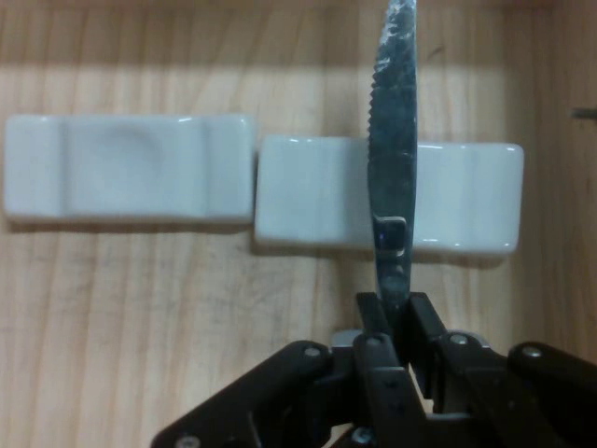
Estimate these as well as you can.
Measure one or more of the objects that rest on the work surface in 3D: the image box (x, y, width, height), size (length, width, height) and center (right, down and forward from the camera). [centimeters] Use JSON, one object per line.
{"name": "white ceramic chopstick rest", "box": [4, 116, 252, 107], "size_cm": [10.6, 4.4, 2.2], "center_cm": [-7.2, -2.2, 24.8]}

